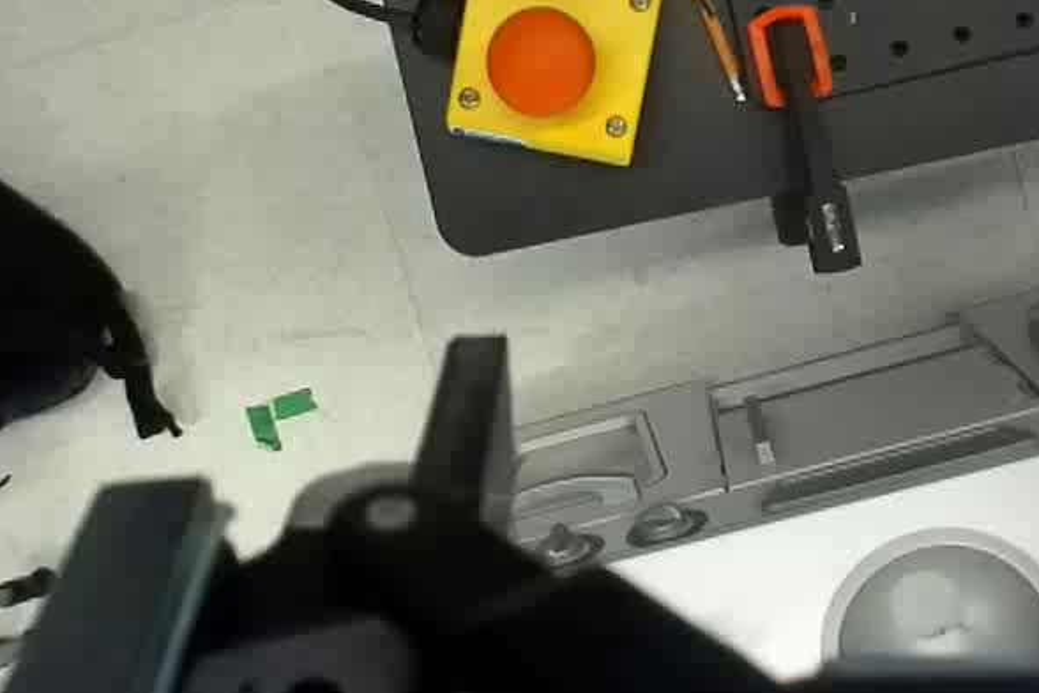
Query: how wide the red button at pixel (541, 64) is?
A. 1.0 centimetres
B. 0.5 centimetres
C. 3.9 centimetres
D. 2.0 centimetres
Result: C.
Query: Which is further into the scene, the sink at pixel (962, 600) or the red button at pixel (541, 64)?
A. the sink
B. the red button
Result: A.
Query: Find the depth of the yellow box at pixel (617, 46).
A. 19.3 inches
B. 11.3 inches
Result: A.
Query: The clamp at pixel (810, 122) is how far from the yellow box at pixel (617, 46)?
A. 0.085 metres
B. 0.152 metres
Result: A.
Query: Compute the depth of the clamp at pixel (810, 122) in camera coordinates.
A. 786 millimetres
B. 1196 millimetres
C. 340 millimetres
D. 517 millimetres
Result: D.
